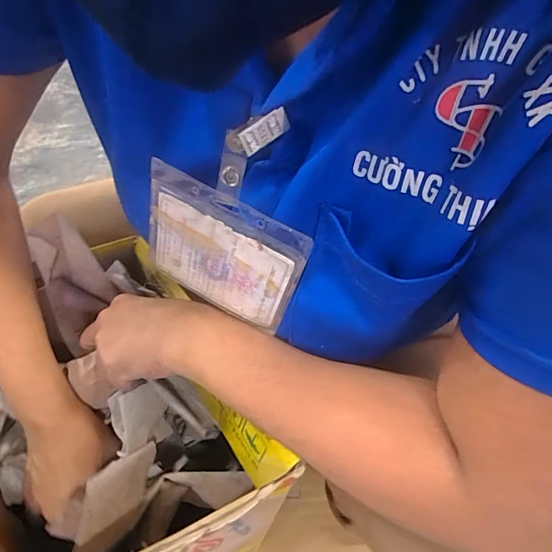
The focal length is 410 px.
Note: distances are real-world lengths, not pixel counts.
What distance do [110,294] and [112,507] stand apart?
171 millimetres

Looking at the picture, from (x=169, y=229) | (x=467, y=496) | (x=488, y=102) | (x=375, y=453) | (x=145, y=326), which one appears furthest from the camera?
(x=145, y=326)

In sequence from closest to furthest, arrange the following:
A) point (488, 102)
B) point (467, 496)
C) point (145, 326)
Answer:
point (488, 102) → point (467, 496) → point (145, 326)

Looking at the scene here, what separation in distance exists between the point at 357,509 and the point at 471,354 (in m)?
0.173

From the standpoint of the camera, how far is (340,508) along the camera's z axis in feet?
1.028

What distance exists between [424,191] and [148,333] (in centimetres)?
19.3

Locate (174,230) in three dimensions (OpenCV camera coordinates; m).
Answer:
(-0.063, -0.027, 0.247)

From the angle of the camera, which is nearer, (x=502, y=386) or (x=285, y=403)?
(x=502, y=386)

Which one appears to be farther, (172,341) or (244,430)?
(244,430)

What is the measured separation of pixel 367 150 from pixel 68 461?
0.289 meters

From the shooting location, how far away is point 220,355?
0.249m

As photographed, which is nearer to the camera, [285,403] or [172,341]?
[285,403]

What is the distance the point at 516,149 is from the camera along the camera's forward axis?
0.141 meters

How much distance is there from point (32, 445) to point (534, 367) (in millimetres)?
328

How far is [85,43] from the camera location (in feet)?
0.704

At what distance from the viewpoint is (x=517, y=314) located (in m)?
0.160

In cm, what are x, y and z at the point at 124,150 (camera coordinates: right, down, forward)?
(-9.7, -7.9, 25.9)

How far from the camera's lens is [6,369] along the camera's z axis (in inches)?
10.67

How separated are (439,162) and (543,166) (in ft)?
0.123

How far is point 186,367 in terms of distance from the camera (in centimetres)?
25.5

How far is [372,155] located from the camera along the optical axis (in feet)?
0.606

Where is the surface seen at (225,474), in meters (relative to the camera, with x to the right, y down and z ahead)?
(-0.043, 0.167, 0.327)

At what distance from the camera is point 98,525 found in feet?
0.841
